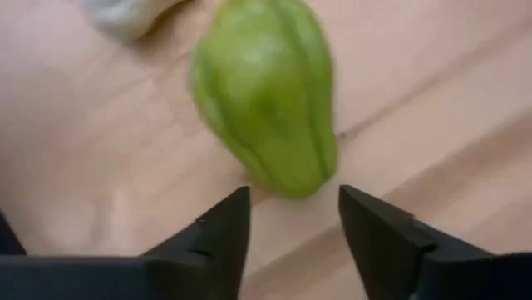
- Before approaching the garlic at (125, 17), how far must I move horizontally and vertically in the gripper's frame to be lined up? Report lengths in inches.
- The gripper should go 3.4 in left and 2.9 in up.
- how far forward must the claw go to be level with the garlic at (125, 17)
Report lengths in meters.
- Close to 0.060 m.
